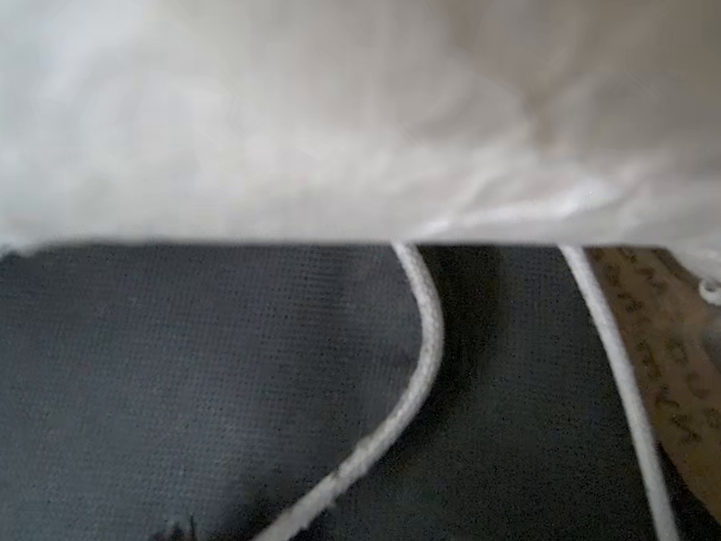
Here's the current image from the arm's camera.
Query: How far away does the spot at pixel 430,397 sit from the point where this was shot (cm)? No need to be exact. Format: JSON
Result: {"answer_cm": 11}
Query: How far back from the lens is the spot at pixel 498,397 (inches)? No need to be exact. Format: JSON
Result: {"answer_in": 4}
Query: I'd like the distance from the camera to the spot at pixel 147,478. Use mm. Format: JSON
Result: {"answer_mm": 118}
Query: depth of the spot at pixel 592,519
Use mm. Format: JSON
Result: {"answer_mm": 98}
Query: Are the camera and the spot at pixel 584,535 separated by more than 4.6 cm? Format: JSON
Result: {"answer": true}
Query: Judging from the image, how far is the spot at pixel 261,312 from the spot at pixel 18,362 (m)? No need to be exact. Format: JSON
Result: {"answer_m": 0.05}
